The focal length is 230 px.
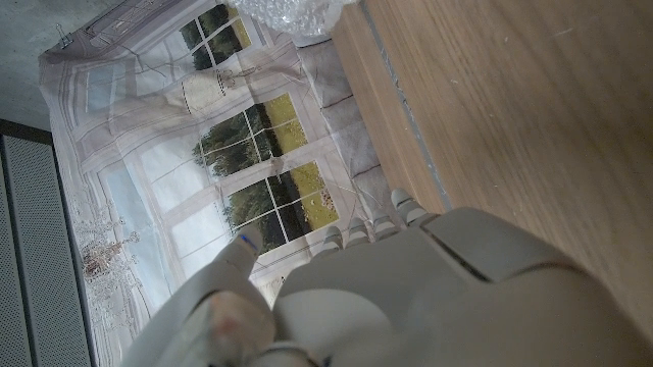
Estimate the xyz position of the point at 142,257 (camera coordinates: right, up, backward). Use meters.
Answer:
(-0.456, -0.159, -0.578)

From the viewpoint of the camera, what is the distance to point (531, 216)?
0.156 m

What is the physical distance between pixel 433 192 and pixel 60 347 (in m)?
0.983

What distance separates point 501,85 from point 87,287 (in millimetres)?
928

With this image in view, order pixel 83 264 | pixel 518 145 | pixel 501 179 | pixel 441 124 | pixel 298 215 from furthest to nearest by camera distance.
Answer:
pixel 83 264, pixel 298 215, pixel 441 124, pixel 501 179, pixel 518 145

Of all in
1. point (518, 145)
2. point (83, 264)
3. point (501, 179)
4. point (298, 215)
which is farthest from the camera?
point (83, 264)

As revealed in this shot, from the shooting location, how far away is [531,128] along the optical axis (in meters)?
0.133

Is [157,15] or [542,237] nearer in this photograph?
[542,237]

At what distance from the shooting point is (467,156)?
20.1 centimetres

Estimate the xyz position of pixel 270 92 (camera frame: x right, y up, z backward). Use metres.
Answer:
(-0.136, 0.239, -0.608)

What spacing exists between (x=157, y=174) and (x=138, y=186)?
66 mm

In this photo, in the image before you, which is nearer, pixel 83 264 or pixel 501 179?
pixel 501 179

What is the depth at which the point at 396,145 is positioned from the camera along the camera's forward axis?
0.379 meters

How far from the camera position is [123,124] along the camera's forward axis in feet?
1.996

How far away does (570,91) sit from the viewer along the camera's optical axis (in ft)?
0.349

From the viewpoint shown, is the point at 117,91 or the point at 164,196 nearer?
the point at 164,196

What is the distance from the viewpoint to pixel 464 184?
22.1cm

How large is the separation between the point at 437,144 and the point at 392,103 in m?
0.112

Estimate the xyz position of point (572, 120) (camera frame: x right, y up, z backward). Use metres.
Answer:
(0.122, 0.031, -0.110)

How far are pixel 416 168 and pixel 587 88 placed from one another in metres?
0.231

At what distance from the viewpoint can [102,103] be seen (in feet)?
2.104

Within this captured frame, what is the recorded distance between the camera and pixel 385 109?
0.373 m

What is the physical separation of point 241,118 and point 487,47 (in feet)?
1.825
